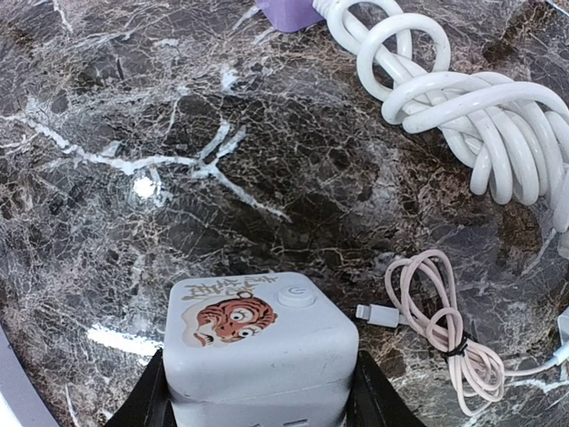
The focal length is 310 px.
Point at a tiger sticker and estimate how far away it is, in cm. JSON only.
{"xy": [220, 320], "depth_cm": 8.1}
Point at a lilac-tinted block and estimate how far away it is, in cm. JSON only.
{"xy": [289, 15], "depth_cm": 12.7}
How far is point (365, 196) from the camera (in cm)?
13.8
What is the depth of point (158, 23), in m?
0.148
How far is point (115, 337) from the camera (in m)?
0.147
